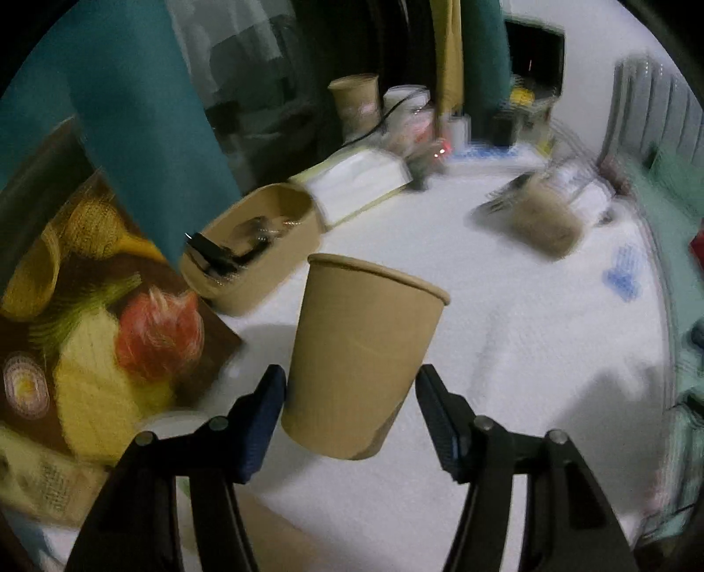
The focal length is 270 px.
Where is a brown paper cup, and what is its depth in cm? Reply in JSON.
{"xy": [368, 322], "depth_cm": 9.7}
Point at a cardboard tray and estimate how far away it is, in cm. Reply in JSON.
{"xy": [282, 199], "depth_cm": 32.2}
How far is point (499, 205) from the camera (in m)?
0.303
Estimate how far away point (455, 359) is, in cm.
21.7
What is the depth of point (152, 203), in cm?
21.5
